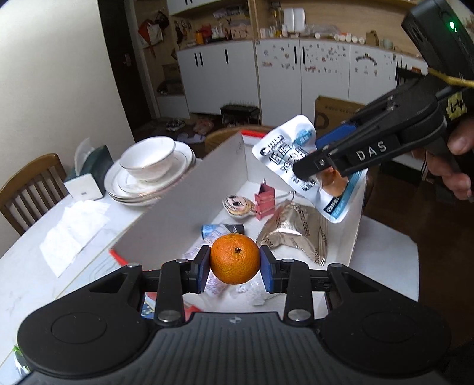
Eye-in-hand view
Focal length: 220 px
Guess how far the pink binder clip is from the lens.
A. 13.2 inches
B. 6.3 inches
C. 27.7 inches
A. 13.2 inches
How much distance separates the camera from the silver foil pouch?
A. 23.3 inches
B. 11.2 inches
B. 11.2 inches
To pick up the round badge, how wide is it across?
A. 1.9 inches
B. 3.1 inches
A. 1.9 inches
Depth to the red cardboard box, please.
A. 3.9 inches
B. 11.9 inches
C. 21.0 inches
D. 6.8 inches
B. 11.9 inches
